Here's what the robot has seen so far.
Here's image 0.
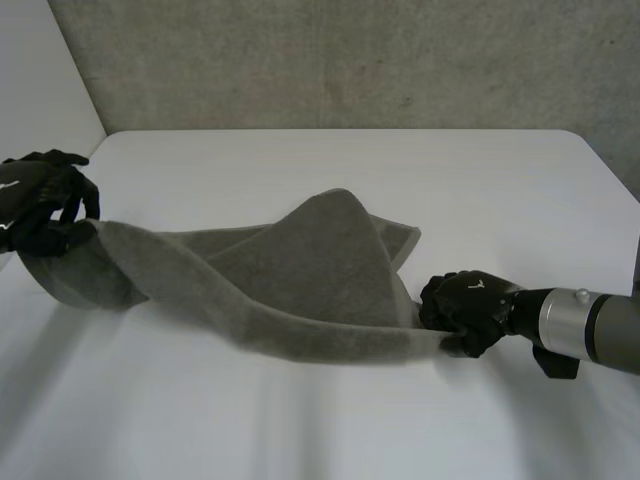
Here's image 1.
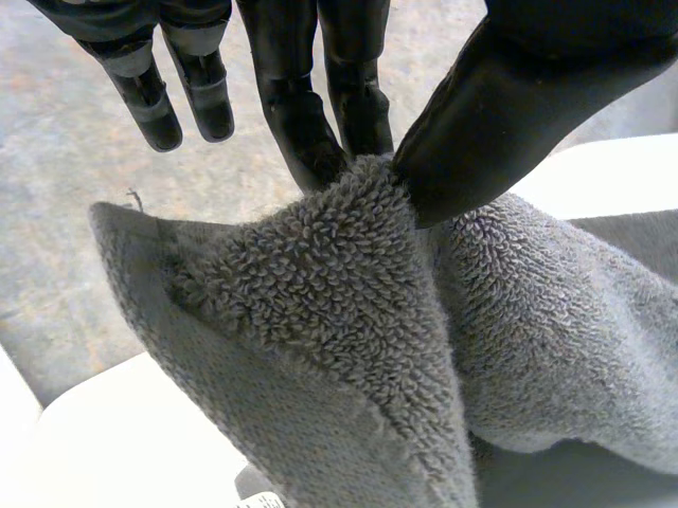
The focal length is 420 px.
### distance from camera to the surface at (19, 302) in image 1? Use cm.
58.0 centimetres

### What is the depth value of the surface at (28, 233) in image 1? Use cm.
57.3 centimetres

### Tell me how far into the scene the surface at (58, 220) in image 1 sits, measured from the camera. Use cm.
58.7 centimetres

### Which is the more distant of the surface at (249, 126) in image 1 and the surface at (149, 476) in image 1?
the surface at (249, 126) in image 1

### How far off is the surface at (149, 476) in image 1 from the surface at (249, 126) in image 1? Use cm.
51.9 centimetres

